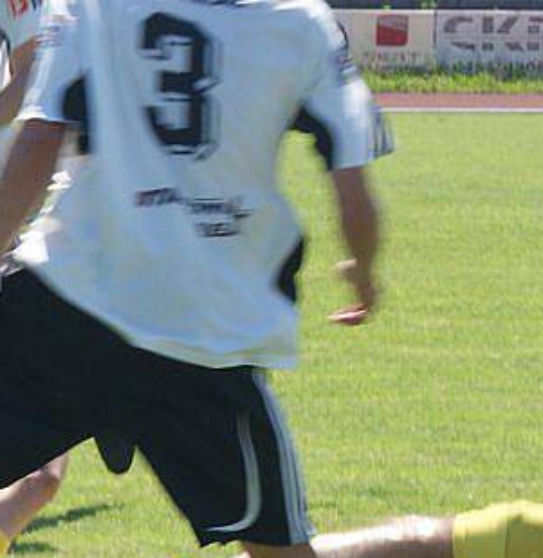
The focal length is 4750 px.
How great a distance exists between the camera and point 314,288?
91.1ft

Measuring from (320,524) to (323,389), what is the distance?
5675 mm

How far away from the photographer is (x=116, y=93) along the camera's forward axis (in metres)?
8.93

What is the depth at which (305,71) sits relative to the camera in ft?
29.4

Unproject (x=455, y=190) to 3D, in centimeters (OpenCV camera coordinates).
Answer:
(152, -73, 3923)

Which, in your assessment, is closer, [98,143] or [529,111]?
[98,143]

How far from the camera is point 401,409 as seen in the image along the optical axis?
20.1 metres

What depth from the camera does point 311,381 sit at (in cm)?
2151

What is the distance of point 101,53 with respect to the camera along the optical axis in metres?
8.90

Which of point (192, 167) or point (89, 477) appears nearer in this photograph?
point (192, 167)

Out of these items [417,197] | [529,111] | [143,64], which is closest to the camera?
[143,64]

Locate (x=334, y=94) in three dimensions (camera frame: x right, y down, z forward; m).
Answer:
(0.12, -0.35, 9.00)

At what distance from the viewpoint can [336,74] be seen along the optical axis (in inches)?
356

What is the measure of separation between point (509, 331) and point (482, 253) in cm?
623

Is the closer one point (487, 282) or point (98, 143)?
point (98, 143)

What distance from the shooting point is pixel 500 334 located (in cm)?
2423

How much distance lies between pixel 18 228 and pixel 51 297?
0.55 feet

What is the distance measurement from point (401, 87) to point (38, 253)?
56.7 metres

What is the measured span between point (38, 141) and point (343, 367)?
532 inches

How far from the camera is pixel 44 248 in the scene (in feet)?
30.1

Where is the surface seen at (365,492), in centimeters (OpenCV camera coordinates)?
(33, 75, 1665)

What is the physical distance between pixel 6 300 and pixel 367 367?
13227 mm

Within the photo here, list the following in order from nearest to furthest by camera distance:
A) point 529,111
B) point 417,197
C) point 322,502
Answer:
point 322,502
point 417,197
point 529,111
